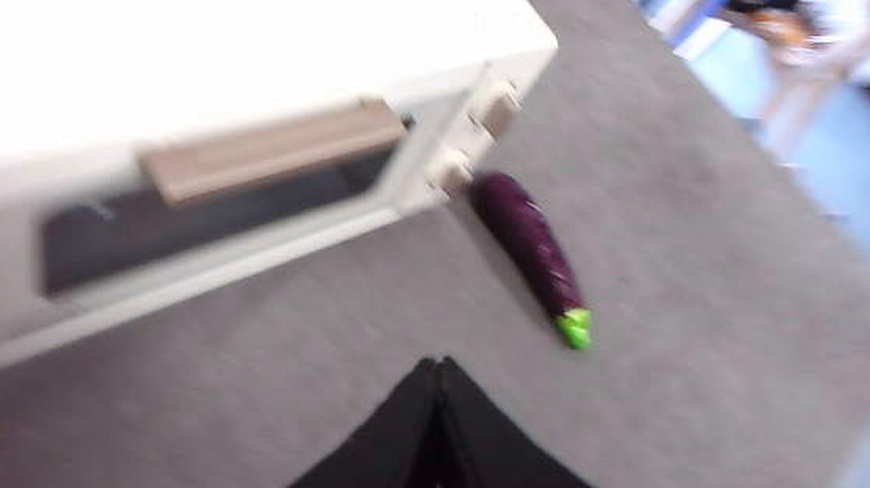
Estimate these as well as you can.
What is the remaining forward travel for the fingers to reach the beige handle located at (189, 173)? 0.197 m
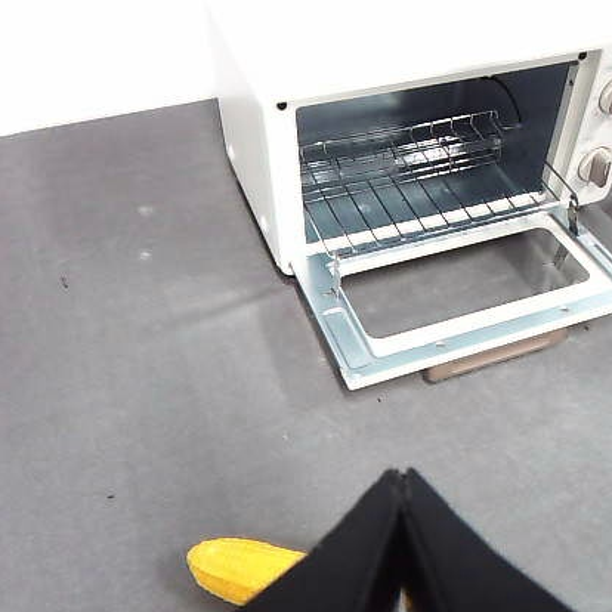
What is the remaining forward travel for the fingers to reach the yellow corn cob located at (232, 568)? 0.252 m
